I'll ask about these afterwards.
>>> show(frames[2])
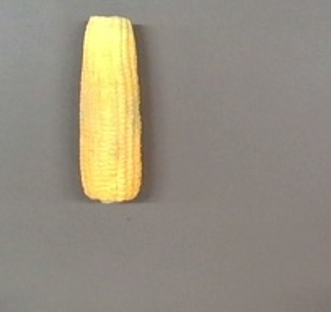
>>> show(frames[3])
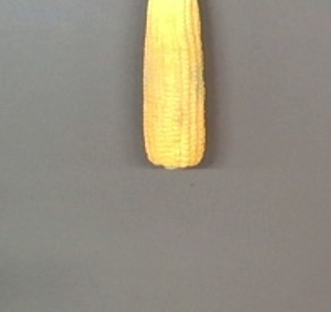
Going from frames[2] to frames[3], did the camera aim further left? yes
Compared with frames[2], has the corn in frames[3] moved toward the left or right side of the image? right
